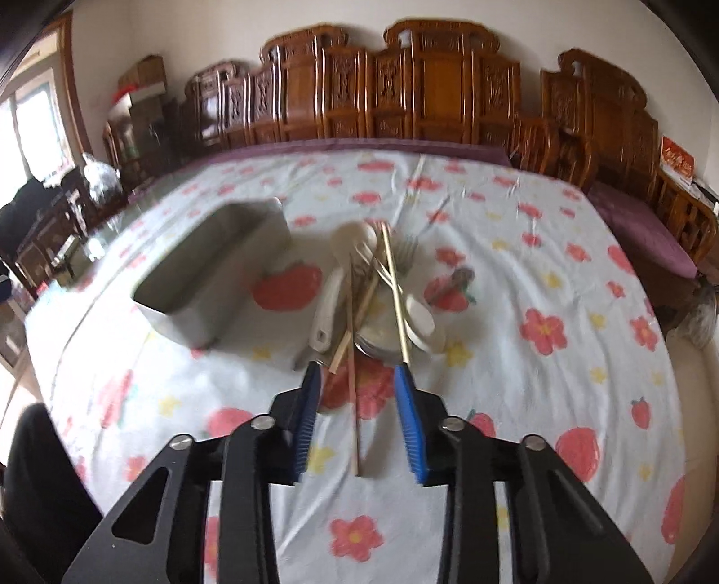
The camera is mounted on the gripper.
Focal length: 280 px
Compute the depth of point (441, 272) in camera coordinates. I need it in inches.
11.5in

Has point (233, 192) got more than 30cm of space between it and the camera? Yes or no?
yes

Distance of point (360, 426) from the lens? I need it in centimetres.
18.8cm

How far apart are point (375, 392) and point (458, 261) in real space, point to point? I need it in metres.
0.184m

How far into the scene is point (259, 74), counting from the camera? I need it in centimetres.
107.6cm

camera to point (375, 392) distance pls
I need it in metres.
0.206m

